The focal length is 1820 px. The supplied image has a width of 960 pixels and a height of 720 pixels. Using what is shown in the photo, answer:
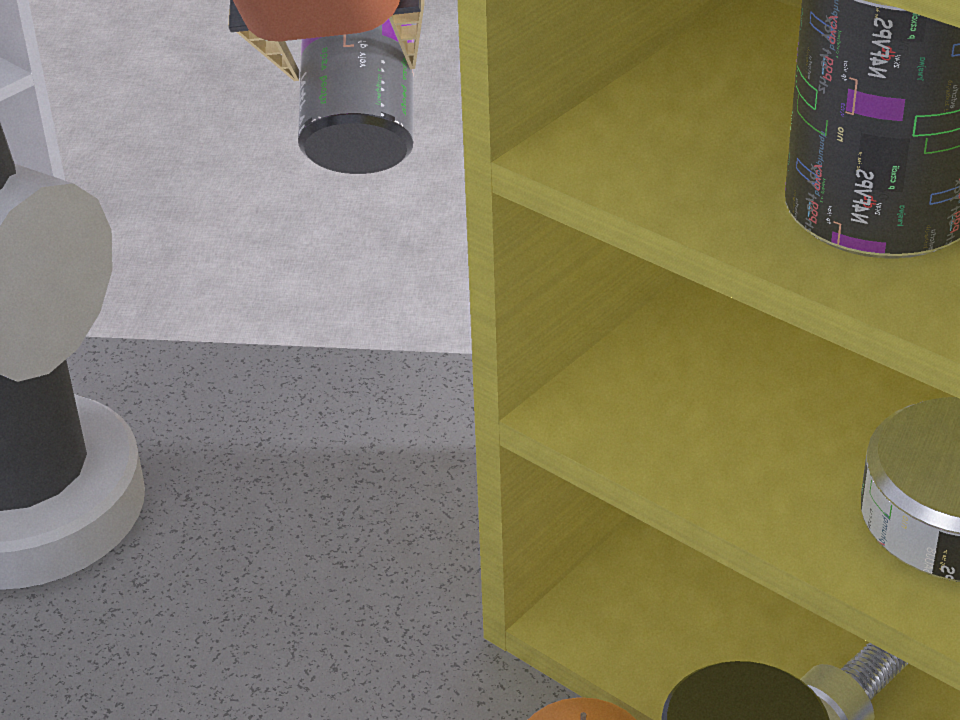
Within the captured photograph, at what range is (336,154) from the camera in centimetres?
117.5

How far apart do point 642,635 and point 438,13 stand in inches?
77.80

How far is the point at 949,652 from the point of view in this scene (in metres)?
0.714

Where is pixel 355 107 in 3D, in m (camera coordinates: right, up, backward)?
(-0.078, 0.158, -1.138)

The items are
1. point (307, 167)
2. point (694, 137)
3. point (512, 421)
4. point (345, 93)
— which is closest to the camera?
point (694, 137)

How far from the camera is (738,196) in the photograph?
2.358 feet

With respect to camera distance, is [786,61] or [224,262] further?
[224,262]

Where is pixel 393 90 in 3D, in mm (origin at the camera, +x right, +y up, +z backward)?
(-55, 171, -1154)

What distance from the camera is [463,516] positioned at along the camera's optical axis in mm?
1005

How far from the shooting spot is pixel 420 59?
2.658 metres

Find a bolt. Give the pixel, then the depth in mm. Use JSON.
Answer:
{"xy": [854, 683], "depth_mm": 836}

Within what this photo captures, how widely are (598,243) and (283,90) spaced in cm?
182.5

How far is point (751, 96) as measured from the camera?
0.779 metres

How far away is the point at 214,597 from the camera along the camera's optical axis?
96.2 centimetres

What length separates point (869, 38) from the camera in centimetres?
62.7

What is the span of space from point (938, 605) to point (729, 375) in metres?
0.164

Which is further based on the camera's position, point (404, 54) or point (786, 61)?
point (404, 54)

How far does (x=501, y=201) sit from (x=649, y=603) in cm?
26.6
